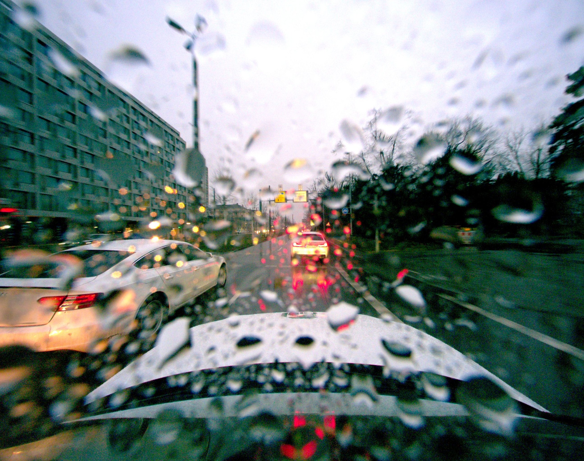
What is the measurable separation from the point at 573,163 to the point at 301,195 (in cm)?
3232

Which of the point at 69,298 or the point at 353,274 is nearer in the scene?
the point at 69,298

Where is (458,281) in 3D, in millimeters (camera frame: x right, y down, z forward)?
(4948, 1555, 6641)

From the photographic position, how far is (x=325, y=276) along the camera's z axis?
32.0 feet

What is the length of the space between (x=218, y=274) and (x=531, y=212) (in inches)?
1731

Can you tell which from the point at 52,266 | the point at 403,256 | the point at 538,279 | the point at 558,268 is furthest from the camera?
the point at 403,256

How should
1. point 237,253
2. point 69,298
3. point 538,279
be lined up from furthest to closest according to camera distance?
point 237,253 > point 538,279 > point 69,298

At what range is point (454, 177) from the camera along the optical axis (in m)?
35.6

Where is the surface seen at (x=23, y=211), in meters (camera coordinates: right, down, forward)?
(-16.77, -1.09, 13.45)

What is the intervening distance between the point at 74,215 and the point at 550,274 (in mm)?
54023

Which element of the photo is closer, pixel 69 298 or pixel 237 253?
pixel 69 298

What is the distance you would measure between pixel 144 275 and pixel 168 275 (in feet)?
1.71

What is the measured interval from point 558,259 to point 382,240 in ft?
27.7

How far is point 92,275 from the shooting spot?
2425mm

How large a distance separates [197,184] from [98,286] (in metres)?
10.7

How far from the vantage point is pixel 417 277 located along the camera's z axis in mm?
7297

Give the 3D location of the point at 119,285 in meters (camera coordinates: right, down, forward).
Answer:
(-2.09, 0.66, 2.58)

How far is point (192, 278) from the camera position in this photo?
4.10 metres

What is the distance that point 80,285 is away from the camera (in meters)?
2.29

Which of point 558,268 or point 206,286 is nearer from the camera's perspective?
point 206,286

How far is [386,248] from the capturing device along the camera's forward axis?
47.6ft

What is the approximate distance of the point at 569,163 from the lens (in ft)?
84.4

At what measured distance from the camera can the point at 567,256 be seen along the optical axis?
10.0m
